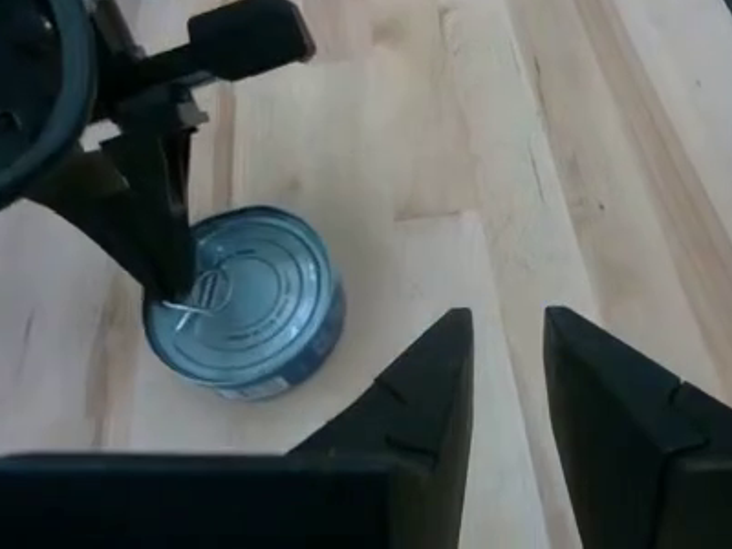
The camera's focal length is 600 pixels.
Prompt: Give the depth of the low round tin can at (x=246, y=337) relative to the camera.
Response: approximately 254 mm

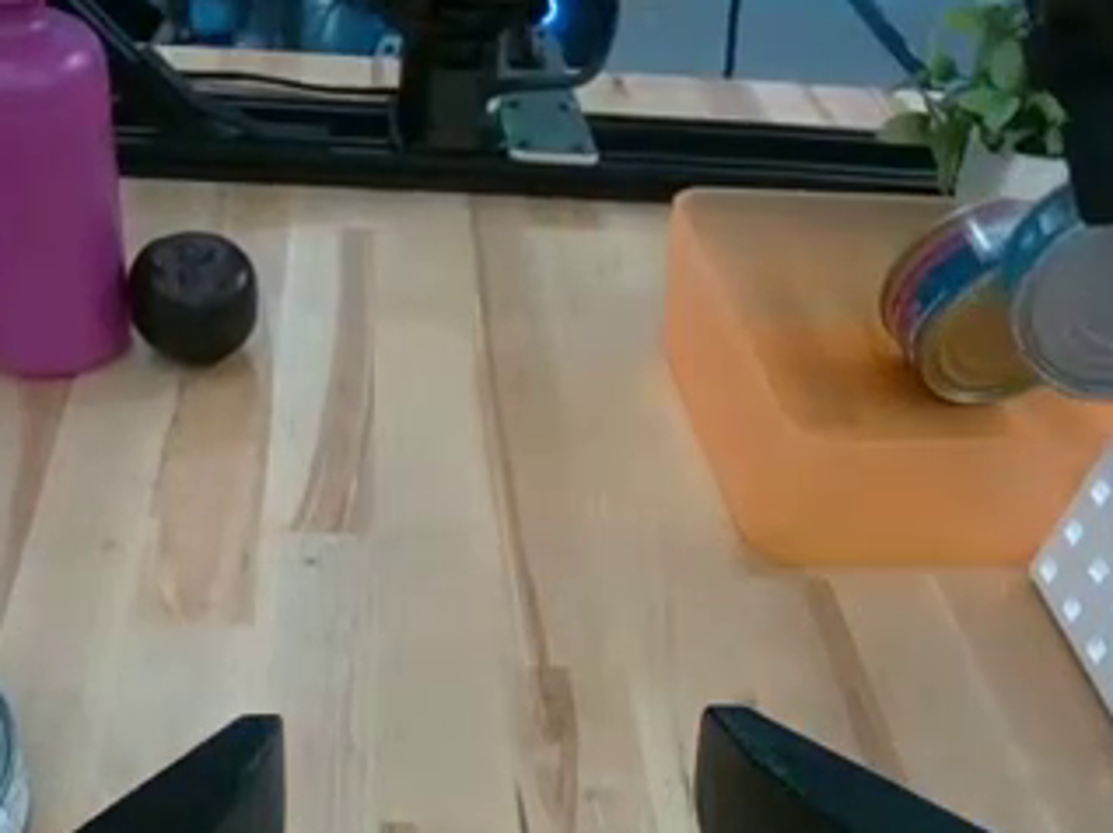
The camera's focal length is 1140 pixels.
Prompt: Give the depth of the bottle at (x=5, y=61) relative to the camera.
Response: approximately 407 mm

